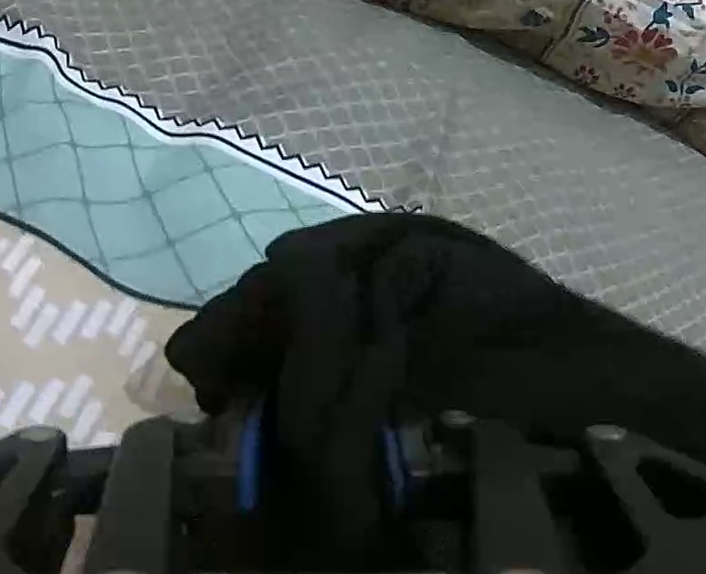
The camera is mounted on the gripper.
how much behind pixel <104, 398> is pixel <100, 26>
a) 5.6 cm
b) 16.5 cm
c) 3.3 cm
d) 9.6 cm
d
Is the separation between pixel <327, 69> and the camera under 20 cm?
a) No
b) Yes
a
Is pixel <321, 79> or is pixel <133, 135> the farther one from the camera?
a) pixel <321, 79>
b) pixel <133, 135>
a
